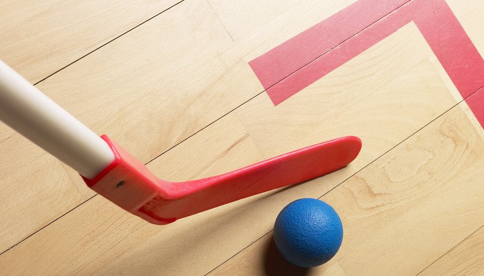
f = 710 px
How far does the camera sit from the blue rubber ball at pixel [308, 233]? 71.3 cm
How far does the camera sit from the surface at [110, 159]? 56.1 cm
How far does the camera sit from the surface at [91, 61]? 80.5 cm
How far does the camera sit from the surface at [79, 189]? 78.0 cm
